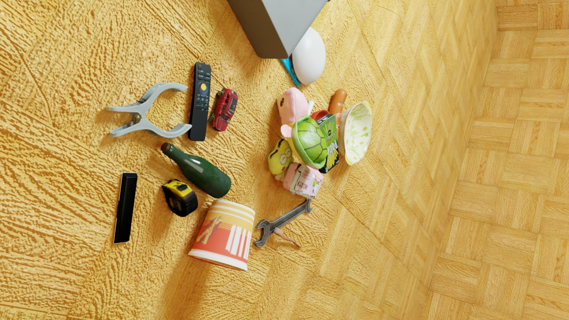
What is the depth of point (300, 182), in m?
1.067
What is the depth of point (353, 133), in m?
1.263
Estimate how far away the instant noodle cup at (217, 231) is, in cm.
84.9
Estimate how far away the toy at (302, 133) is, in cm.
99.7
